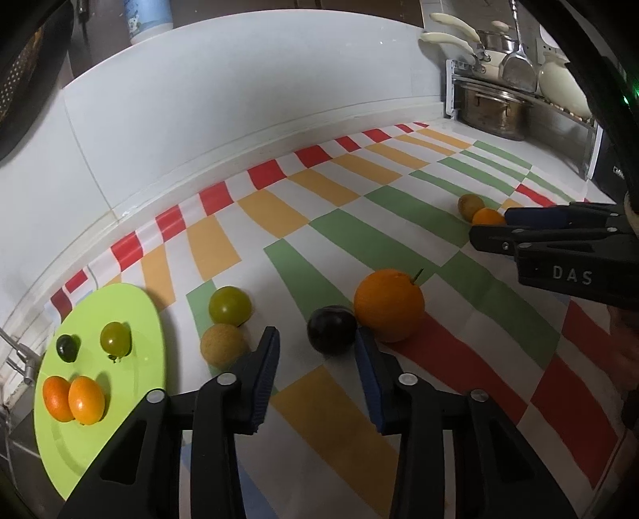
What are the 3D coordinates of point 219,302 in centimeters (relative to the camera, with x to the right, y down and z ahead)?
(-6.2, 1.9, 14.6)

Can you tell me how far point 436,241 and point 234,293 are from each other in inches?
6.31

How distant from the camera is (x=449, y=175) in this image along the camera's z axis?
25.8 centimetres

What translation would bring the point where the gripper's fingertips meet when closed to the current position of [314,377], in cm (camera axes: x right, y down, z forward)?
(-0.1, 2.4, -0.4)

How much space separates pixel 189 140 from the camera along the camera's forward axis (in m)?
0.243

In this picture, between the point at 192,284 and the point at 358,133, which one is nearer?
the point at 192,284

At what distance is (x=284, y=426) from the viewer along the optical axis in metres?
0.109

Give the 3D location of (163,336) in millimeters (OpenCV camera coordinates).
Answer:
(-102, 43, 136)

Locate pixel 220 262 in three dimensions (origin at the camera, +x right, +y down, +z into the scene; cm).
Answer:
(-8.5, -0.8, 20.5)

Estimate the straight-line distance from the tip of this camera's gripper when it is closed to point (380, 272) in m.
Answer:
0.049

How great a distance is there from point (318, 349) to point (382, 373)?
0.161 feet

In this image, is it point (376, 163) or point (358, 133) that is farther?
point (358, 133)

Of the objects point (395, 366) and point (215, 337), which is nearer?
point (395, 366)

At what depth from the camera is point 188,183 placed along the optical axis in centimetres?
26.1

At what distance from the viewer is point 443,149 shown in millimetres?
322

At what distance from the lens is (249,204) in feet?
0.878

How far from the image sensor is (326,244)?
0.200 metres

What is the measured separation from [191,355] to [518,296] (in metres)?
0.236

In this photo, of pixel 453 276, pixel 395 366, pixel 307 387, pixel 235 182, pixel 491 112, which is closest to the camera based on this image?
pixel 395 366

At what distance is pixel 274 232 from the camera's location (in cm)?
22.2

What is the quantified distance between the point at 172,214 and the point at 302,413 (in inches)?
10.52

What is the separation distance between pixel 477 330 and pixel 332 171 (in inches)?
9.75

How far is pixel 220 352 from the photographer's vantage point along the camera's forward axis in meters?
0.126

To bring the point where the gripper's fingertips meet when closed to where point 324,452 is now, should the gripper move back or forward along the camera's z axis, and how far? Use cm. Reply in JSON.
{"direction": "back", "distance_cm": 3.3}

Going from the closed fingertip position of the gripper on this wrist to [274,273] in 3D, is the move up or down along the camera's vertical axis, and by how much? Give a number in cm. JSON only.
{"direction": "up", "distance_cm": 3.3}

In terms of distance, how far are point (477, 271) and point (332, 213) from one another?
140 millimetres

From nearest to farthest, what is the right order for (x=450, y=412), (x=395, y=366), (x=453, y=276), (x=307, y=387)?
(x=450, y=412) → (x=395, y=366) → (x=307, y=387) → (x=453, y=276)
